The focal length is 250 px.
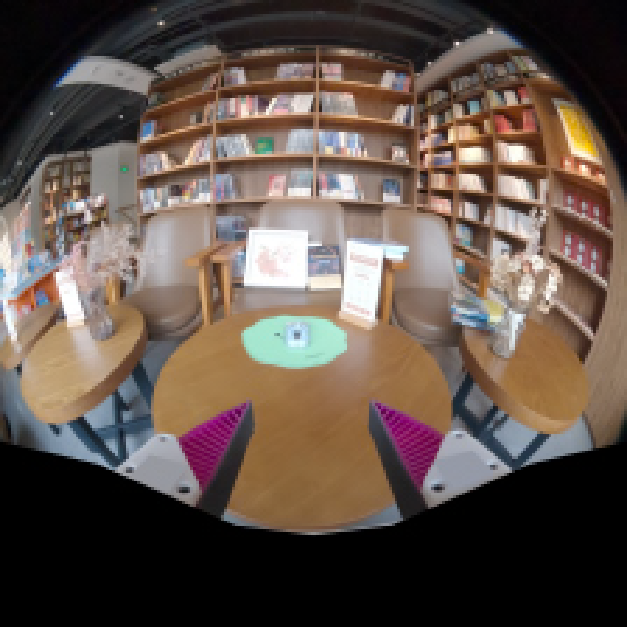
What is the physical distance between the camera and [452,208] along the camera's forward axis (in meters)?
2.86

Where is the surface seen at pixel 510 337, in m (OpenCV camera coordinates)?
(0.518, 0.065, 0.483)

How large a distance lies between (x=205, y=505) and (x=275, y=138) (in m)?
2.46

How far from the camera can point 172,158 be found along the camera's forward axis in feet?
5.66

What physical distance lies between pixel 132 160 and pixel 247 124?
184.47 inches

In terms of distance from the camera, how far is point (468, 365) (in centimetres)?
54.8

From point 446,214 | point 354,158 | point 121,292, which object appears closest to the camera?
point 121,292

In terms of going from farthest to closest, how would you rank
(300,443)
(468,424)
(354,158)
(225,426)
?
1. (354,158)
2. (468,424)
3. (300,443)
4. (225,426)

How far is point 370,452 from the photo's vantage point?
0.32 m

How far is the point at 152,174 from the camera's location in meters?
1.62

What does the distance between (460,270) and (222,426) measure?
3.39 m

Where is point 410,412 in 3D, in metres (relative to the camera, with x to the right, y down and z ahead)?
(0.172, 0.179, 0.388)

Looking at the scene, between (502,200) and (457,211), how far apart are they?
90.1 cm

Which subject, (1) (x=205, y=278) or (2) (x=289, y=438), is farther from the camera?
(1) (x=205, y=278)

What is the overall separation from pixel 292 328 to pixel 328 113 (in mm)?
1889

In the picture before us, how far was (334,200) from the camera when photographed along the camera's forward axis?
75.60 inches

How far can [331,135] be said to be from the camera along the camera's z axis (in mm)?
1619

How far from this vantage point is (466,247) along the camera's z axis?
261.7 centimetres

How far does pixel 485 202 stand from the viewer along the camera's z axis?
2190 millimetres

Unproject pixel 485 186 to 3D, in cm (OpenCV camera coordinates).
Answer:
(203.0, -149.3, 204.0)

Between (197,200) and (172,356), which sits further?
(197,200)

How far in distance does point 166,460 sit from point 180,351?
511 mm

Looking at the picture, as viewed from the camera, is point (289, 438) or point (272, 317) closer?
point (289, 438)
